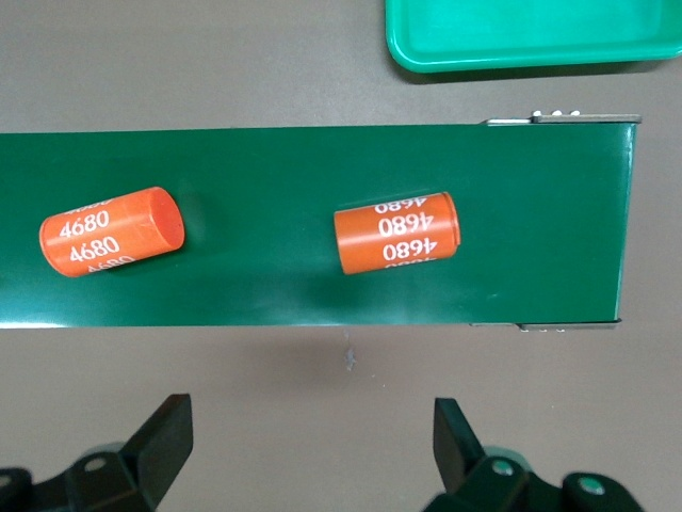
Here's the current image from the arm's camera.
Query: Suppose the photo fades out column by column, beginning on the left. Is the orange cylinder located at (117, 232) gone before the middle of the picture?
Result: yes
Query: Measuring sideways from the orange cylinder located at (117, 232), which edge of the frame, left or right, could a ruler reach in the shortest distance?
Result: left
